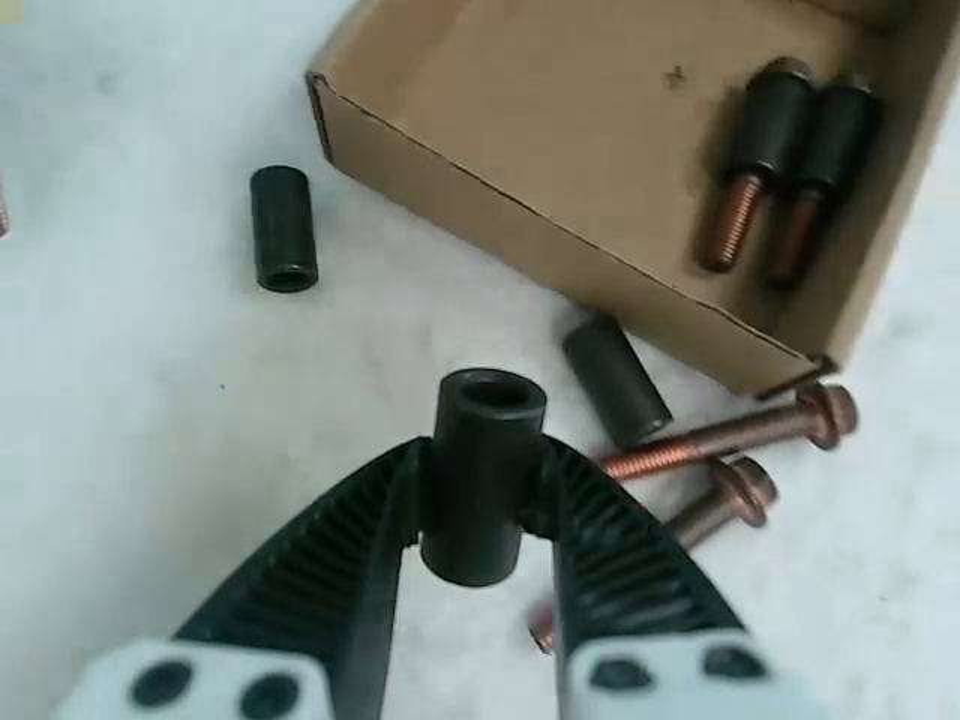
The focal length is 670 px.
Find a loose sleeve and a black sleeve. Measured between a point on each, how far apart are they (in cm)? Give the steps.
Loose sleeve: at (282, 225), depth ≈ 20.5 cm
Black sleeve: at (483, 452), depth ≈ 11.4 cm
Gap in the image plane ≈ 8.4 cm
Depth gap = 20.5 − 11.4 = 9.1 cm
Total distance = √(gap in the image plane² + depth gap²) = √(8.4² + 9.1²) = 12.4 cm
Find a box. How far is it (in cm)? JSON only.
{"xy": [495, 197], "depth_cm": 18.0}
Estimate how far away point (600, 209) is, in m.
0.226
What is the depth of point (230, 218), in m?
0.222
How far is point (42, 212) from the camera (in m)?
0.217
